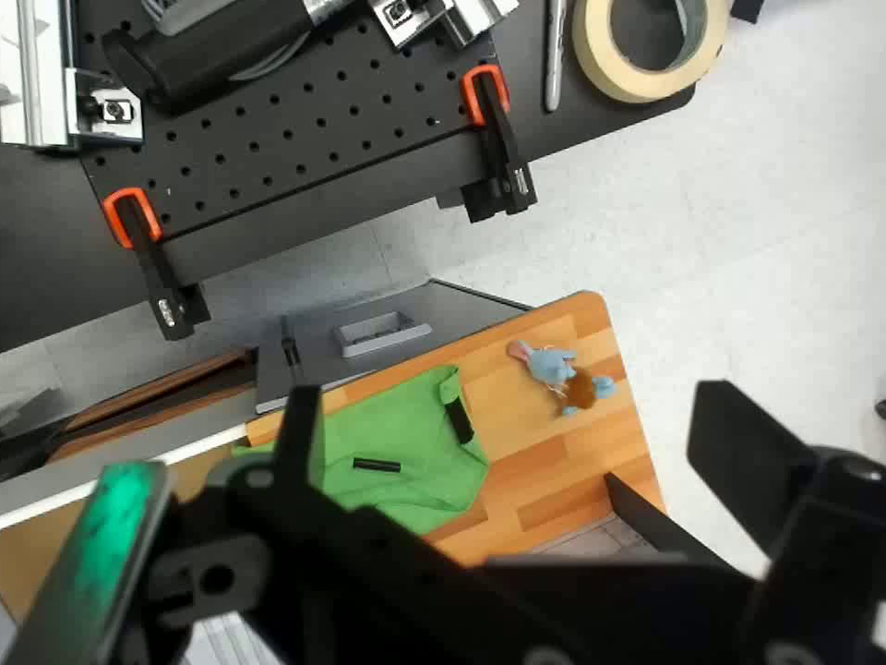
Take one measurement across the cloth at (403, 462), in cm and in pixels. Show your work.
Real size ≈ 14.8 cm
Edge pixels: (374, 396), (433, 529)
Size in pixels = sqrt((433 - 374)^2 + (529 - 396)^2) = 145 px
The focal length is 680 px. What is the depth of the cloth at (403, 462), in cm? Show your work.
Distance = focal length * real size / size in pixels = 680 * 14.8 / 145 = 69.4 cm
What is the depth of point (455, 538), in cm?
71.3
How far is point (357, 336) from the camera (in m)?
0.94
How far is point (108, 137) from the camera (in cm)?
47.3
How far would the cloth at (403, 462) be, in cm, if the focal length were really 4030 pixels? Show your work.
Distance = focal length * real size / size in pixels = 4030 * 14.8 / 145 = 411.3 cm
